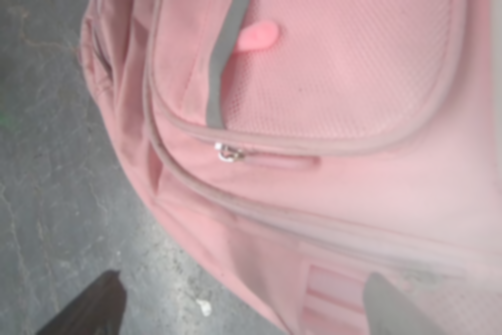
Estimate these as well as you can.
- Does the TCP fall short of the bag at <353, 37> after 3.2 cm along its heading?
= yep
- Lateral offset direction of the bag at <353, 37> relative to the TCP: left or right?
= right
